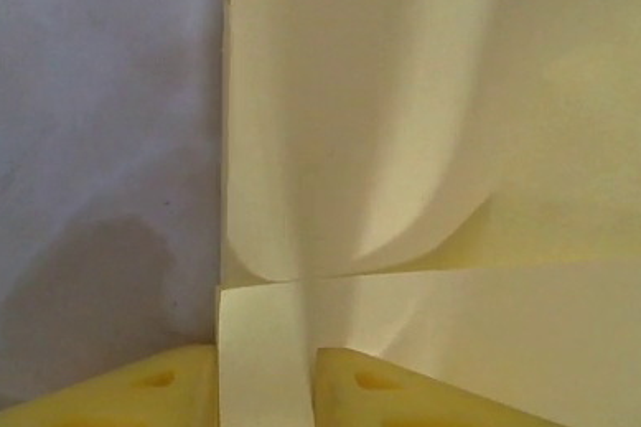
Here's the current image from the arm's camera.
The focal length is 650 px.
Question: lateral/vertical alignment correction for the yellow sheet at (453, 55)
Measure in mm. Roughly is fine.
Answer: right 33 millimetres; up 36 millimetres

